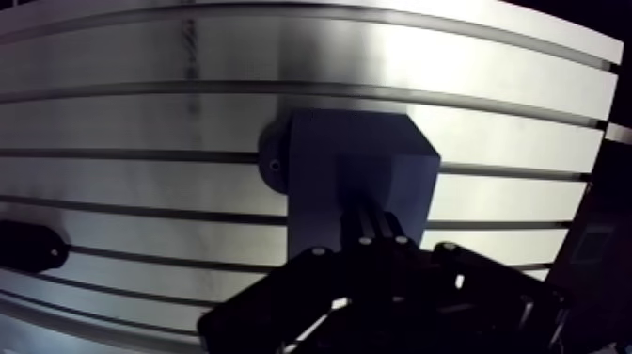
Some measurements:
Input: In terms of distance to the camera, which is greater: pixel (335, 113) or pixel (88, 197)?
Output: The farther one is pixel (88, 197).
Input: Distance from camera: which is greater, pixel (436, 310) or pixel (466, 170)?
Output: The more distant is pixel (466, 170).
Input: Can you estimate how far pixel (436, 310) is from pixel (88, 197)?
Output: I'd say 27.7cm.
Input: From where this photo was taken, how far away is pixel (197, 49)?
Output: Its depth is about 21.1cm.
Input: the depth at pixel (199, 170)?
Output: The camera is 25.2cm from pixel (199, 170).
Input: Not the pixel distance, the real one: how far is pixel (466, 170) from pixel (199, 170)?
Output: approx 19.7cm
